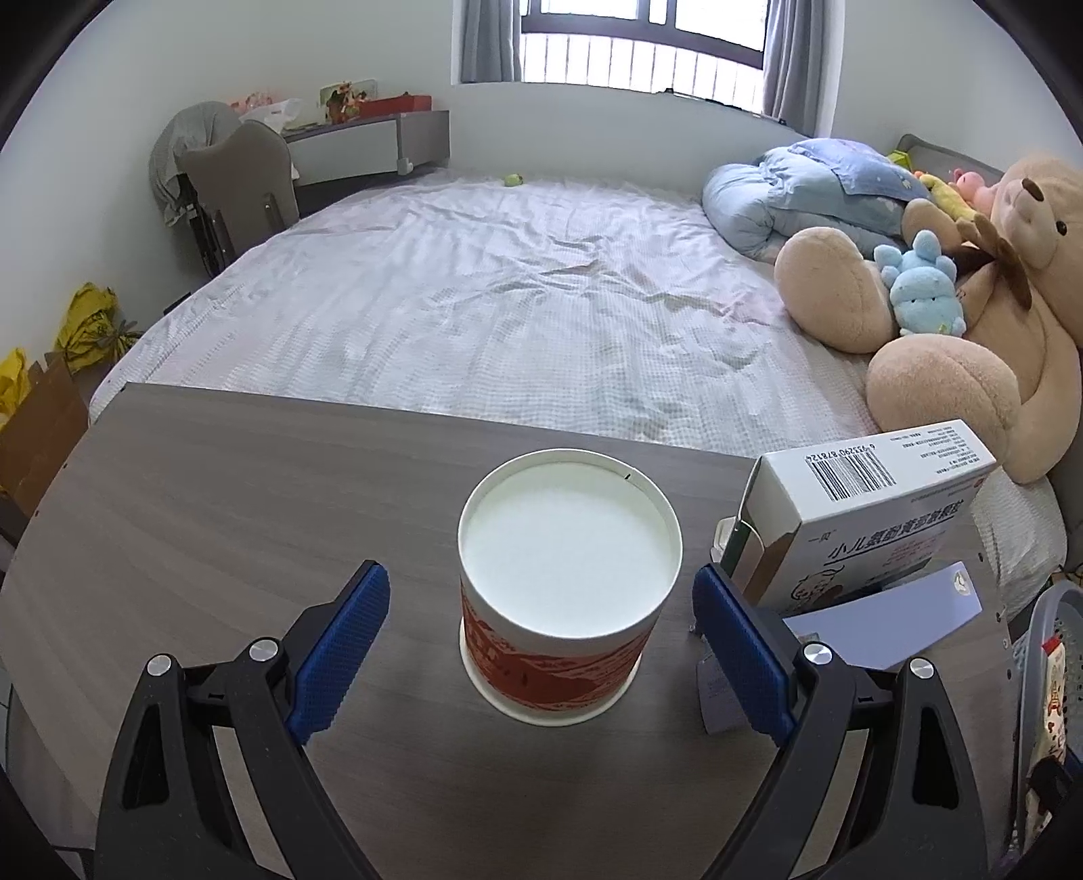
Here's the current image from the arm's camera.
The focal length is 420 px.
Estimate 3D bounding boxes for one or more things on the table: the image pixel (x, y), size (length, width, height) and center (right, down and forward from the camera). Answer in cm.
- red and white paper cup: [570, 560]; [6.5, 5.5, 7.4]; [0.5, 5.4, 12.1] cm

